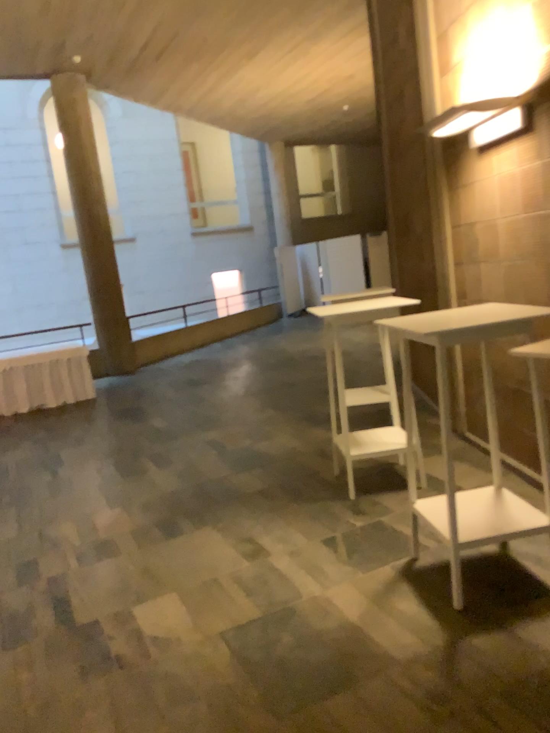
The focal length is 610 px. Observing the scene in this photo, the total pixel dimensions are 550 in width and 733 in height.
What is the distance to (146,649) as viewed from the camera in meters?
2.48

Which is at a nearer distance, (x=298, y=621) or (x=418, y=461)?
(x=298, y=621)

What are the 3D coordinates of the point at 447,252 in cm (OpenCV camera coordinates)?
(130, -80, 456)

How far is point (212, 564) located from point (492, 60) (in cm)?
316

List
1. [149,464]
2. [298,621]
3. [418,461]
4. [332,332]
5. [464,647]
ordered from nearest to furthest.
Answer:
[464,647] → [298,621] → [418,461] → [332,332] → [149,464]

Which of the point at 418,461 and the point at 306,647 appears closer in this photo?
the point at 306,647

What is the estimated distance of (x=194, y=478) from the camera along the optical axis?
174 inches

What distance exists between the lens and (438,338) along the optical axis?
2389mm

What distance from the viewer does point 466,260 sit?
13.7ft

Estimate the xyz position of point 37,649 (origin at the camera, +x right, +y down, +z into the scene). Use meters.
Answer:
(-1.00, 1.24, 2.58)

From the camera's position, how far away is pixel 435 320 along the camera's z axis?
252cm

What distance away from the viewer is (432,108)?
14.6 feet

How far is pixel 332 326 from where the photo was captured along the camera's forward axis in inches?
145

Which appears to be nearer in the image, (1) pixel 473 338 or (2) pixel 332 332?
(1) pixel 473 338

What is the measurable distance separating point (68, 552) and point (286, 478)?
4.86 feet

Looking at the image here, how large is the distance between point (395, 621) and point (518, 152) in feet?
8.18

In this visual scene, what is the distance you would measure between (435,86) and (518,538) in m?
3.16

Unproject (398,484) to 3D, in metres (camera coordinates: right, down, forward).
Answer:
(0.80, 0.81, 3.92)

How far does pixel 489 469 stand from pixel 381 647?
3.11 feet

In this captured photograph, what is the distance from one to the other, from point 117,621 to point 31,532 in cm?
139

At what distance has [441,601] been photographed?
8.38 feet

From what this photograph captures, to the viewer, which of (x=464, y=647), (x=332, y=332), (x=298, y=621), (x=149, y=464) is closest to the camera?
(x=464, y=647)

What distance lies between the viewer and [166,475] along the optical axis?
4.55 meters
